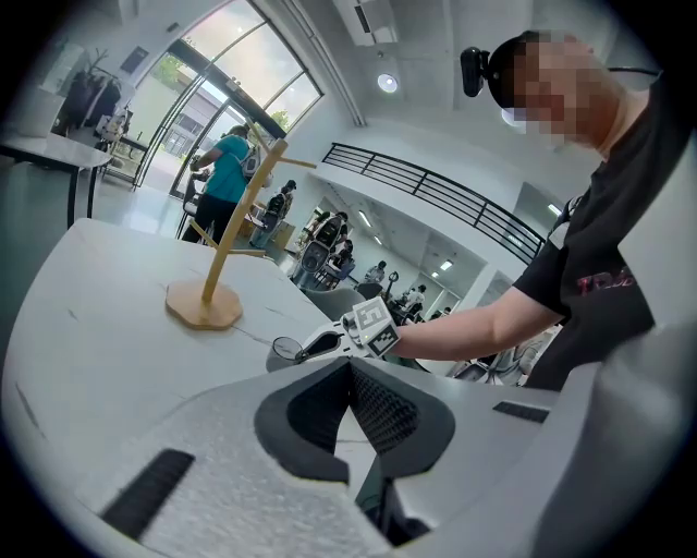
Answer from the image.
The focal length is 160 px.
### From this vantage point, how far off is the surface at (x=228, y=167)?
110.3 cm

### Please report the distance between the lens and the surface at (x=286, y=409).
5.2 cm

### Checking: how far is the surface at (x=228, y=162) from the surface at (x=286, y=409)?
181.6 cm

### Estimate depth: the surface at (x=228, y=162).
109.0 cm

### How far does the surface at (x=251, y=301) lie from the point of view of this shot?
38.6 cm

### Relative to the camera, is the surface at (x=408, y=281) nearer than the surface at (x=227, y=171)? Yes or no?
No

